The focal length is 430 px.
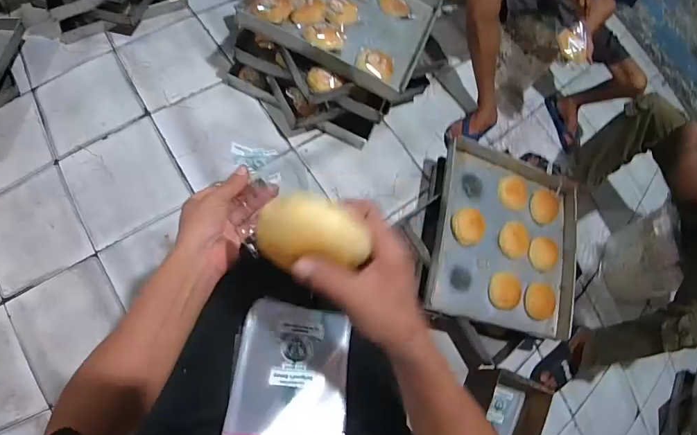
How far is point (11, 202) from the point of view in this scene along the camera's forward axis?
0.895m

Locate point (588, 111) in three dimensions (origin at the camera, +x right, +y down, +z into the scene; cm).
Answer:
(100.6, -39.5, 150.8)

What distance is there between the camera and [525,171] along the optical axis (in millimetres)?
1214

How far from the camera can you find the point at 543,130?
1501mm

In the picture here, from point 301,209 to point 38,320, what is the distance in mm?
900

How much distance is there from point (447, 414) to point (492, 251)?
0.757 meters

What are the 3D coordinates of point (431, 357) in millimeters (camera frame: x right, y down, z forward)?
(80, 127, 371)

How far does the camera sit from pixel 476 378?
3.508ft

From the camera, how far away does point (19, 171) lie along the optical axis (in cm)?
91.5

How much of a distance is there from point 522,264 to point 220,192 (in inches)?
34.87

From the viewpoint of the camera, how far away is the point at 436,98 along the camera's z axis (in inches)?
53.89

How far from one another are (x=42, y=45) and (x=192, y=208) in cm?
111.8

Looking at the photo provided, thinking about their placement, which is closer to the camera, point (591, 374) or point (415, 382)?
point (415, 382)

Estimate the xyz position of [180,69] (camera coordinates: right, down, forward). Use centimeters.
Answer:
(-49.5, -44.8, 115.3)

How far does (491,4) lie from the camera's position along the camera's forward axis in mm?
1035

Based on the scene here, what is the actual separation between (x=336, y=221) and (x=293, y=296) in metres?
0.201

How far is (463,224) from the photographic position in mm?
1070

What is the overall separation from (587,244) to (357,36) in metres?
1.072

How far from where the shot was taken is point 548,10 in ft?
3.741
